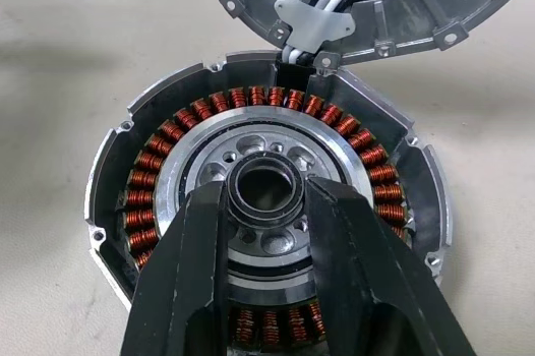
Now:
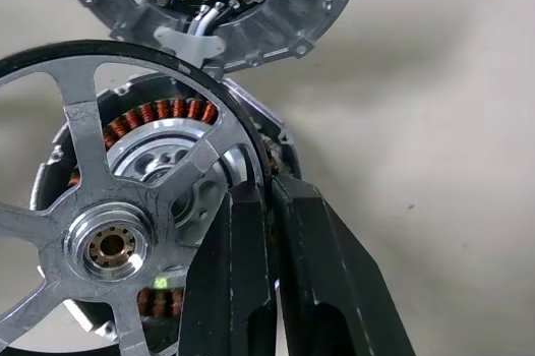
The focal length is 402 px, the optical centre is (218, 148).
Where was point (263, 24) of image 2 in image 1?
[410, 6]
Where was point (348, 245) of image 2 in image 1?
on the gripper
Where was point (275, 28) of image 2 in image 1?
[422, 12]
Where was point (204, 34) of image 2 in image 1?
[335, 10]
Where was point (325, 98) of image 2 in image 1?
[434, 126]
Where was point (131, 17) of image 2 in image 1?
out of view
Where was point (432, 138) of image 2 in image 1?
out of view
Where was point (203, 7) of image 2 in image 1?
out of view
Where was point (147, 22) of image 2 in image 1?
out of view
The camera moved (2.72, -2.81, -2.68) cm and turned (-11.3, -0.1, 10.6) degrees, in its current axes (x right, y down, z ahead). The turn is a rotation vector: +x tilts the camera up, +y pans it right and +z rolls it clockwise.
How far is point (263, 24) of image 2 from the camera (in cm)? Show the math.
Match in image 1: (410, 6)
Lens distortion: small
Without the rotation = (410, 6) rotated by (11.3, 0.1, -10.6) degrees = (391, -129)
Parallax in y = -129 - 24 = -153 px
Pixels from centre = -129 - 148 = -277 px
Depth = (focal length × move down - pixels from centre × move ahead) / parallax = (402 × (-2.81) - (-277) × (-2.68)) / (-153) = (-1129.62 - 742.36) / (-153) = -1871.98 / (-153) = 12.2 cm
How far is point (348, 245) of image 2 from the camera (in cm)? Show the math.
Match in image 1: it moves with the camera, so can't triangulate
Depth ≈ 7.1 cm
